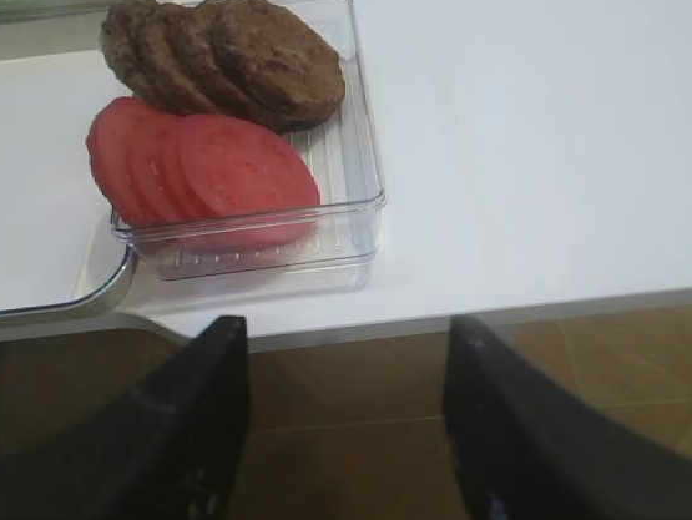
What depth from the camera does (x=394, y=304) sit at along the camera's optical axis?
31.3 centimetres

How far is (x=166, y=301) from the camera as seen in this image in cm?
32.4

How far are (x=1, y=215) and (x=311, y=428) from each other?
93.7 centimetres

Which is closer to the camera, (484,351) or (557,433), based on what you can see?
(557,433)

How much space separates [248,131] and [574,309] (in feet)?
0.652

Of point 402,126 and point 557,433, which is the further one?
point 402,126

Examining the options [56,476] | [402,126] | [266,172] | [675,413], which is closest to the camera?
[56,476]

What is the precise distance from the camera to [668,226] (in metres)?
0.327

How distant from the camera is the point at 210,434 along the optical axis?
0.095 meters

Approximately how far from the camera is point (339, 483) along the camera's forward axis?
1159 mm

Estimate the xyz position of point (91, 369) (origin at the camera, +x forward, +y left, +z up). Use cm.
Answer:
(134.1, 55.1, -23.7)

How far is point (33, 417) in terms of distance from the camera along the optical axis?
4.253ft

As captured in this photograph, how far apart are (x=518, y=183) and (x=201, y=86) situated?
0.189 meters

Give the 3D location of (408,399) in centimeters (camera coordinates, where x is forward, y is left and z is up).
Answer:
(123.4, -12.5, -28.0)

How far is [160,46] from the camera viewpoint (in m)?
0.336

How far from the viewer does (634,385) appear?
1178mm

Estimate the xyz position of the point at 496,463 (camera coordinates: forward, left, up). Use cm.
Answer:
(8.8, -2.1, -2.9)

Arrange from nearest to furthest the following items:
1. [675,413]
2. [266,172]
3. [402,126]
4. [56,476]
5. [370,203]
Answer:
[56,476]
[370,203]
[266,172]
[402,126]
[675,413]

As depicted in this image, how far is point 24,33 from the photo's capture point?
0.446 m

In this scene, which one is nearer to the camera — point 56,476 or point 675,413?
point 56,476

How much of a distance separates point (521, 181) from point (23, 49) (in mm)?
375

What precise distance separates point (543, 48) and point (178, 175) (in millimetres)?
274

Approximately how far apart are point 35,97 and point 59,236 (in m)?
0.136
